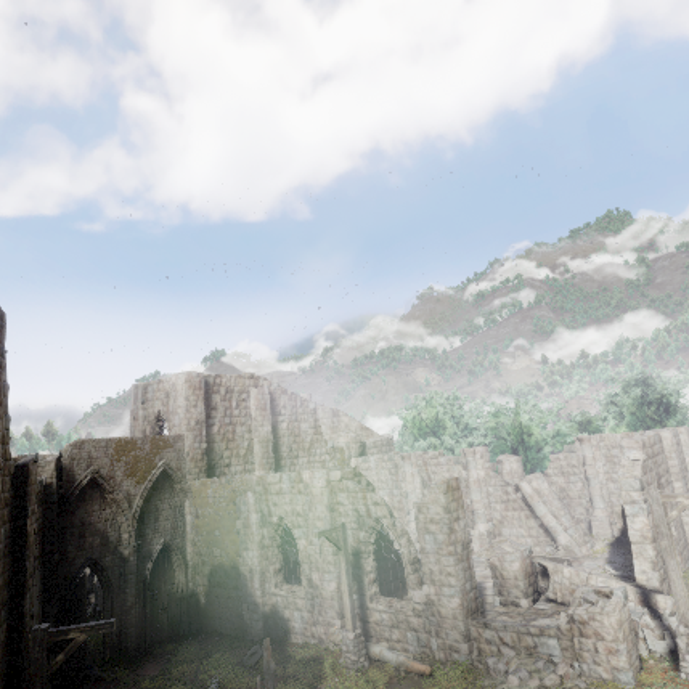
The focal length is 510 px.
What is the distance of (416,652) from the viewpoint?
1883cm

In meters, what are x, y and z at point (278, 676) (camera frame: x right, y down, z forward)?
(-2.40, 11.81, 18.65)

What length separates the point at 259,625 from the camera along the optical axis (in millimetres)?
23375

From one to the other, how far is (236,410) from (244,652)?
43.4 ft

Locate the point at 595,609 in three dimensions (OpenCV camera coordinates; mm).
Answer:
(7015, 7480, 15278)

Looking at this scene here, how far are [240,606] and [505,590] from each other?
39.6ft

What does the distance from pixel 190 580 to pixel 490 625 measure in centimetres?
1616

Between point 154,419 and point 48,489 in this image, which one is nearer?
point 48,489

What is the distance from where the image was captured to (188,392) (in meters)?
28.7

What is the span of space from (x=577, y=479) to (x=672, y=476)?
8024 millimetres

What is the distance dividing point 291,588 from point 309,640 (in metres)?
2.11

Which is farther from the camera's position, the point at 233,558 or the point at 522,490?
the point at 522,490

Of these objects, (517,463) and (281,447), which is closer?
(281,447)

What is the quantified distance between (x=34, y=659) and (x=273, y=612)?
49.2ft

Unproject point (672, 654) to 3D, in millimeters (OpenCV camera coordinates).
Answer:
(9578, 9118, 16113)

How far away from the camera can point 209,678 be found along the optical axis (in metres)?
19.7

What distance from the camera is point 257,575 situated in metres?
23.7

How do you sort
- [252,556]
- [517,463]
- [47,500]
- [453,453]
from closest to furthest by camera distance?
[47,500], [252,556], [517,463], [453,453]

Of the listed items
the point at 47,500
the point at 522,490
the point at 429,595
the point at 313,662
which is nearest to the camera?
the point at 429,595

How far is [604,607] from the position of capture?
15.2 metres

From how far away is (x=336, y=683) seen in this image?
17444 mm

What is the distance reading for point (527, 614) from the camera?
67.6 ft

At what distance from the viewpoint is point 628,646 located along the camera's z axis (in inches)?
591
